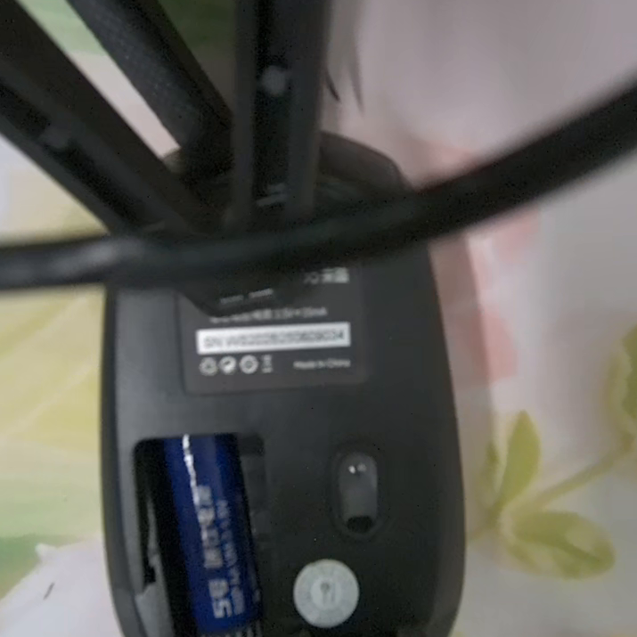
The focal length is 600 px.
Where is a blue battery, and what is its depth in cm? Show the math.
Pixel: (205, 470)
Opposite edges: (182, 560), (253, 548)
Apparent size = sqrt((253 - 182)^2 + (560 - 548)^2) = 72 px
Actual size ≈ 1.1 cm
Distance = focal length * actual size / apparent size = 600 * 1.1 / 72 = 9.2 cm
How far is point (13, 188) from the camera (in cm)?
11.7
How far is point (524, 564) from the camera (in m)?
0.129
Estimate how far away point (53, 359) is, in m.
0.122
